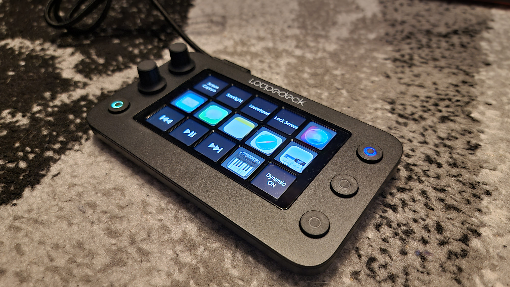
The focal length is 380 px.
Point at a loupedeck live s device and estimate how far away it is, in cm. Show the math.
Pixel: (250, 153)
Endpoints: (115, 94), (368, 206)
Span in the image = √((368 − 115)² + (206 − 94)²) = 277 px
True span ≈ 12.8 cm
Depth = focal length × true span ÷ span in the image = 380 × 12.8 ÷ 277 = 17.6 cm
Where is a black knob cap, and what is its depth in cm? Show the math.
Pixel: (150, 78)
Endpoints: (145, 60), (154, 93)
Span in the image = √((154 − 145)² + (93 − 60)²) = 34 px
True span ≈ 1.8 cm
Depth = focal length × true span ÷ span in the image = 380 × 1.8 ÷ 34 = 20.1 cm
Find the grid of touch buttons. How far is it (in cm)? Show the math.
Pixel: (246, 134)
Endpoints: (156, 102), (326, 163)
Span in the image = √((326 − 156)² + (163 − 102)²) = 181 px
True span ≈ 8.7 cm
Depth = focal length × true span ÷ span in the image = 380 × 8.7 ÷ 181 = 18.3 cm
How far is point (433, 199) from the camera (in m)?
0.17
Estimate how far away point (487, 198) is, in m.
0.17
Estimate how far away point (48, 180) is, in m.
0.18
